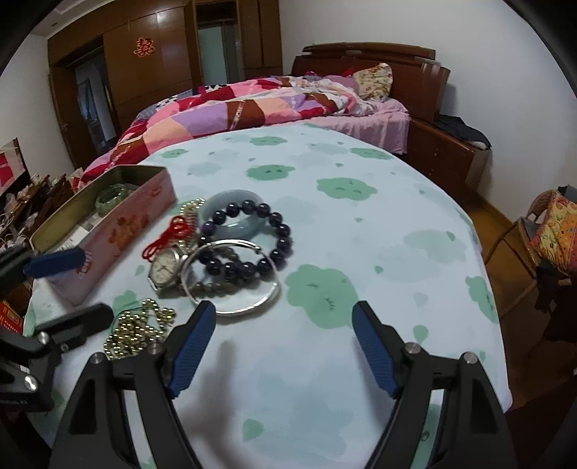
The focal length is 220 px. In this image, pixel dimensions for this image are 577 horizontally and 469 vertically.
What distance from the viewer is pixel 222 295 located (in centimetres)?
15.9

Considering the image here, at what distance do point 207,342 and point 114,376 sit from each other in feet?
0.169

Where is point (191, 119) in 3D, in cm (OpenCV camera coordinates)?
(-39.7, -55.8, 80.1)

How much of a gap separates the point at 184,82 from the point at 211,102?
7.447ft

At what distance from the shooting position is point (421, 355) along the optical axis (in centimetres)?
6.3

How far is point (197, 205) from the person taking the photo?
0.237 metres

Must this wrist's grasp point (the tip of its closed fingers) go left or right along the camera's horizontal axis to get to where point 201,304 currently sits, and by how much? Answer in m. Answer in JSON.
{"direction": "left", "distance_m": 0.043}

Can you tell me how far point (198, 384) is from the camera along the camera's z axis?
0.108 meters

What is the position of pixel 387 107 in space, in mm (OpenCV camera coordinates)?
(732, -956, 1178)

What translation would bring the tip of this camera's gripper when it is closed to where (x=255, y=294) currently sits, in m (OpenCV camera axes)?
(-0.020, -0.001, 0.029)

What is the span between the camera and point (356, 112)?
107.2 cm

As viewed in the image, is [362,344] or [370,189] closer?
[362,344]

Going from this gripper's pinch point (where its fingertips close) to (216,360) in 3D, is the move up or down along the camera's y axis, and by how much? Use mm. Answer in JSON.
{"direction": "down", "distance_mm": 35}

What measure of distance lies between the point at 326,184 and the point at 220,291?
17.6cm

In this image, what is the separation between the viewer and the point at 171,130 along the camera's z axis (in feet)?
2.528

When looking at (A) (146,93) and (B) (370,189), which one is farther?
(A) (146,93)

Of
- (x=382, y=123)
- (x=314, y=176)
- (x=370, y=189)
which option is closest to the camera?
(x=370, y=189)

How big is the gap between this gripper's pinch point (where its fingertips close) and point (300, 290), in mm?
30

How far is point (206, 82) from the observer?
286.9cm

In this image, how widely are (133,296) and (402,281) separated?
224 millimetres

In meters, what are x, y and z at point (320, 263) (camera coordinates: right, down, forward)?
(0.030, 0.013, 0.173)

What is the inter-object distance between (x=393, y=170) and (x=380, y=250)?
0.524ft

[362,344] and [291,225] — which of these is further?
[291,225]

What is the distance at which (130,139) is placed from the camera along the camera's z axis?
0.911m

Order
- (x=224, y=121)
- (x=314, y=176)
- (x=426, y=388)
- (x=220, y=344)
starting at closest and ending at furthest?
1. (x=426, y=388)
2. (x=220, y=344)
3. (x=314, y=176)
4. (x=224, y=121)

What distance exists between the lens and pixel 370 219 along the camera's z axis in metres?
0.204

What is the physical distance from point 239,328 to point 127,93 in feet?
11.455
